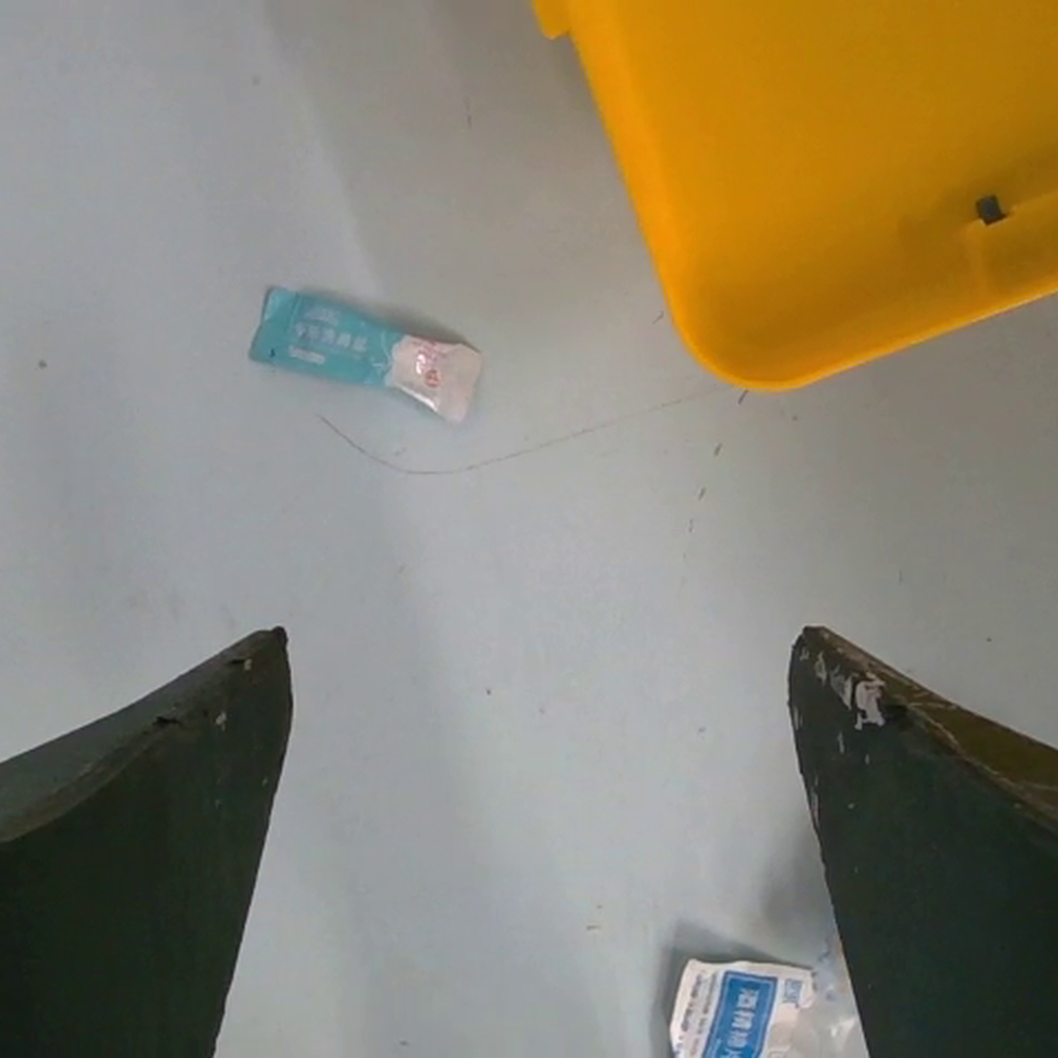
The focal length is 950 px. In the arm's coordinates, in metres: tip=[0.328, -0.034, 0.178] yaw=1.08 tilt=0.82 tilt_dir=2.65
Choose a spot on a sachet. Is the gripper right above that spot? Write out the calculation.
Sachet: pixel (364, 353)
Going straight down, the gripper lands at: (544, 561)
Offset right in the image ≈ -0.057 m
Offset up in the image ≈ 0.067 m
Image right, in the arm's axes = (cos(yaw), sin(yaw)) = (cos(1.08), sin(1.08)) = (0.471, 0.882)
Image up, in the arm's axes = (-sin(yaw), cos(yaw)) = (-0.882, 0.471)
Move = offset right * image right + offset up * image up = -0.057 * (0.471, 0.882) + 0.067 * (-0.882, 0.471) = (-0.086, -0.019) m
New position = tip + move = (0.328, -0.034) + (-0.086, -0.019) = (0.242, -0.053) m
Distance to move = sqrt((-0.086)^2 + (-0.019)^2) = 0.088 m
Lined up (within 0.02 m)? 0.088 >= 0.02, so no
